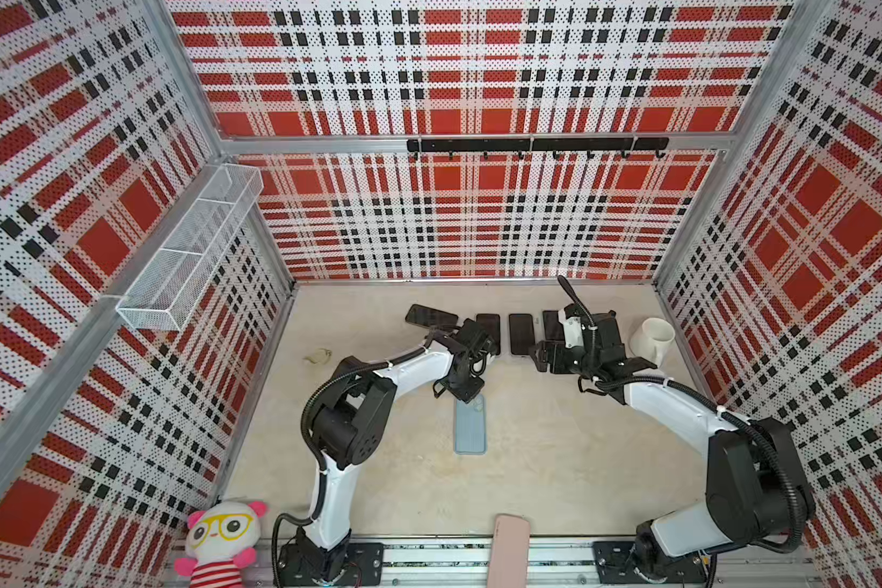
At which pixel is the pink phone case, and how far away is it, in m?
(510, 543), 0.759 m
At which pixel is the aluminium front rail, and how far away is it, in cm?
(423, 576), 74.0 cm
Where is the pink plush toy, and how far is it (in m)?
(223, 536), 0.717 m
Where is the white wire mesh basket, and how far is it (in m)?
(180, 271), 0.728 m
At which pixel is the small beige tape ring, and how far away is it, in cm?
(322, 355), 104.5 cm
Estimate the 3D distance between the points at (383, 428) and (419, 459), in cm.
36.0
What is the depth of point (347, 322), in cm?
114.6
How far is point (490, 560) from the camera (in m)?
0.743
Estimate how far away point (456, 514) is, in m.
0.810
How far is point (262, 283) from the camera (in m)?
1.148
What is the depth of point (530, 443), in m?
0.903
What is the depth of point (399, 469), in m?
0.871
